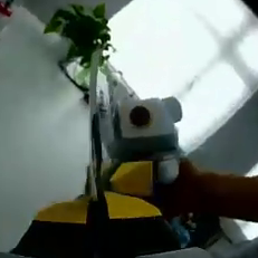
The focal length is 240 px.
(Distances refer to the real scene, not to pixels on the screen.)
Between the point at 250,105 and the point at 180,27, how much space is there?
1.215 m

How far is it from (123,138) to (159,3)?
8.805ft

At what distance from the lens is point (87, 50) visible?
119.6 cm

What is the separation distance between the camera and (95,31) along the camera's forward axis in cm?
118.0

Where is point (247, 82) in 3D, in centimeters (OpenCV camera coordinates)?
(138.1, -47.7, 245.8)

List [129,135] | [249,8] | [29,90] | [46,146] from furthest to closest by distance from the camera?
[249,8]
[29,90]
[46,146]
[129,135]

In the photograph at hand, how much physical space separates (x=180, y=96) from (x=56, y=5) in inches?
74.33

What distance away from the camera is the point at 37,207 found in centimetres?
32.2

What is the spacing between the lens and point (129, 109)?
0.271 meters

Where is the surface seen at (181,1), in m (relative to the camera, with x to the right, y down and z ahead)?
(0.666, -1.461, 2.462)

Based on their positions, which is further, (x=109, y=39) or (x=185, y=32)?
(x=185, y=32)

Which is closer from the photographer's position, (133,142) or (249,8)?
(133,142)

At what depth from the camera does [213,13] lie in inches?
96.02

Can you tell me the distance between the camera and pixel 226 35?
244.5 cm

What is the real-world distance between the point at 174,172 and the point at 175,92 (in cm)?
240.7

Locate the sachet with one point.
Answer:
[95,142]

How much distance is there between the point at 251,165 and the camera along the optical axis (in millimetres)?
2507

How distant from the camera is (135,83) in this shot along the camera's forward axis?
258.3cm
